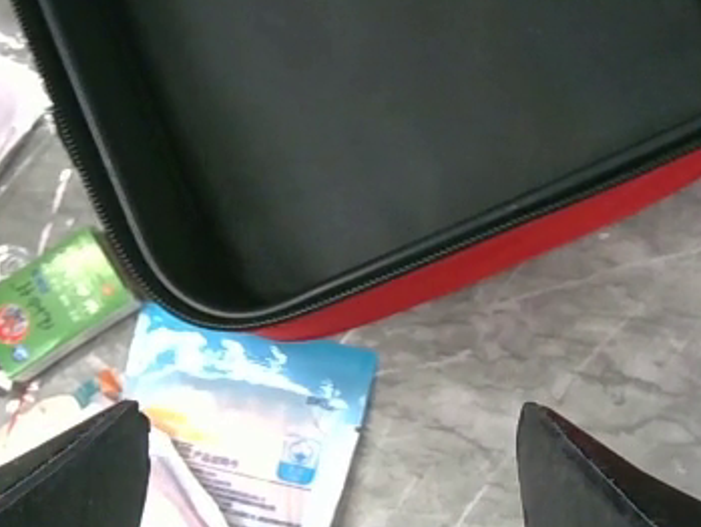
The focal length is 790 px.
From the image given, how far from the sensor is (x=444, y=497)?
0.945 ft

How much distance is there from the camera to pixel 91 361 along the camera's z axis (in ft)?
1.022

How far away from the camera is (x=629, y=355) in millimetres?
288

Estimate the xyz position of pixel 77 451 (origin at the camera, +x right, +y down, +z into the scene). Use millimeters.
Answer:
(-40, 27, 114)

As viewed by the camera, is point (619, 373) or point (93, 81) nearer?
point (93, 81)

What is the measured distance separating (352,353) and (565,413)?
0.082 meters

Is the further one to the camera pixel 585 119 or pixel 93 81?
pixel 585 119

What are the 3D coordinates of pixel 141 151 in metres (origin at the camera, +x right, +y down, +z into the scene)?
(-0.073, -0.039, 0.280)

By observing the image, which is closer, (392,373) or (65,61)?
(65,61)

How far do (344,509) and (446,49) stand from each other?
17.9 cm

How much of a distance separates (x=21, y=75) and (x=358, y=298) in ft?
0.642

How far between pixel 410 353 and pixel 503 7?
5.33 inches

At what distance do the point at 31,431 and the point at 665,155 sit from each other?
24.9 cm

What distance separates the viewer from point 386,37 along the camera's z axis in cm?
31.0

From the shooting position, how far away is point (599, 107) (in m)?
0.295

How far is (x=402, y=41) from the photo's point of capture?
0.309 metres

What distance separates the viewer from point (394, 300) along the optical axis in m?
0.258

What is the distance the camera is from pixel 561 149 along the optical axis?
295 mm

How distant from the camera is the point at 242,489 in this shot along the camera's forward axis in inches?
11.28

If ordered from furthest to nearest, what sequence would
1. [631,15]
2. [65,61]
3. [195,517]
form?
[631,15]
[195,517]
[65,61]

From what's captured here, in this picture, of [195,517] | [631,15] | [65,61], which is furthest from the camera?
[631,15]

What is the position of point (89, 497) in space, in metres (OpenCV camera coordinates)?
(-0.039, 0.035, 0.114)
